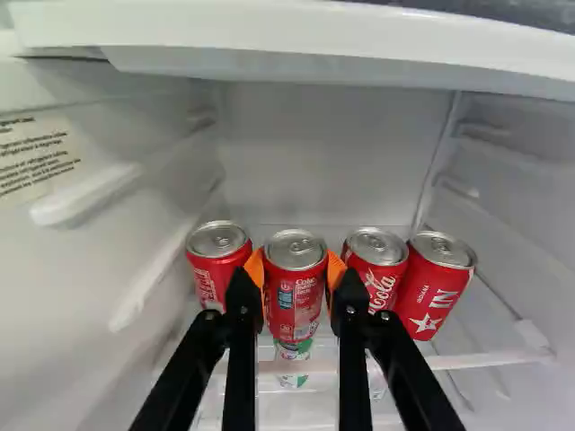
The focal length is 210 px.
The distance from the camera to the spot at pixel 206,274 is 174 mm.
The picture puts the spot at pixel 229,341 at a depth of 114 mm.
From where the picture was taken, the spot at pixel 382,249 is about 185 mm away.
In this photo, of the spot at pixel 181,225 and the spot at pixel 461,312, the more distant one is the spot at pixel 461,312.
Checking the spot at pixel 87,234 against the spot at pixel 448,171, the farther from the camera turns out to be the spot at pixel 448,171.
